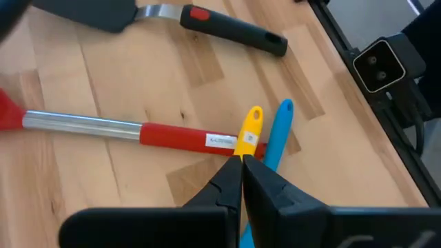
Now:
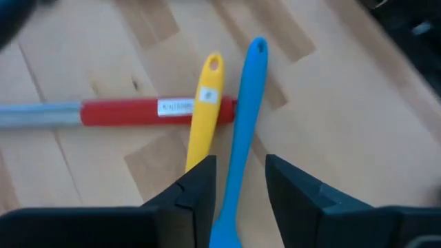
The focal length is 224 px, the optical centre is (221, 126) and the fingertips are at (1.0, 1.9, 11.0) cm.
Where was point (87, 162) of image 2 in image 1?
[133, 174]
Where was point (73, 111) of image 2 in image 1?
[132, 129]
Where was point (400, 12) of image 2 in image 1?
[383, 99]
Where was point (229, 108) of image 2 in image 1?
[260, 149]
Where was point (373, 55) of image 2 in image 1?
[363, 126]
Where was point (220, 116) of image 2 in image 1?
[255, 154]
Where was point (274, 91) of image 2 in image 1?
[292, 140]
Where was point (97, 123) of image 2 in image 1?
[152, 143]
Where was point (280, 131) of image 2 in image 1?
[293, 172]
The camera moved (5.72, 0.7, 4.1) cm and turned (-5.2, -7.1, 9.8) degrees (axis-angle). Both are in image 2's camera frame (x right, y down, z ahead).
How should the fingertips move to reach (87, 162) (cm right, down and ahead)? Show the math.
In image 1: (133, 174)
Lens distortion: small
With the camera's turn undone = (133, 174) rotated by (5.2, 7.1, -9.8) degrees = (172, 163)
Disparity in x = 172 - 87 = 85 px
Pixels from centre = 172 - 221 = -49 px
Depth = (focal length · move right - pixels from centre · move ahead) / disparity = (224 · 5.72 - (-49) · 4.1) / 85 = (1281.28 - (-200.9)) / 85 = 1482.18 / 85 = 17.4 cm
Right of the camera ≈ -10.6 cm
Down from the camera ≈ 2.9 cm
From the fingertips = (right, down, depth) - fingertips = (-10.6, 2.9, 17.4) - (1.0, 1.9, 11.0) = (-11.6, 1.0, 6.4) cm
Is that point where the fingertips would close? no
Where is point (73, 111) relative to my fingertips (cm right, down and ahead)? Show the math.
In image 1: (132, 129)
Lens distortion: small
With the camera's turn undone = (132, 129) rotated by (5.2, 7.1, -9.8) degrees = (163, 121)
Disparity in x = 163 - 73 = 90 px
Pixels from centre = 163 - 221 = -58 px
Depth = (focal length · move right - pixels from centre · move ahead) / disparity = (224 · 5.72 - (-58) · 4.1) / 90 = (1281.28 - (-237.8)) / 90 = 1519.08 / 90 = 16.9 cm
Right of the camera = (x - centre x) · depth / focal length = (73 - 221) · 16.9 / 224 = -11.2 cm
Down from the camera = (y - centre y) · depth / focal length = (111 - 126) · 16.9 / 224 = -1.1 cm
From the fingertips = (right, down, depth) - fingertips = (-11.2, -1.1, 16.9) - (1.0, 1.9, 11.0) = (-12.2, -3.0, 5.9) cm
Is that point where the fingertips would close? no
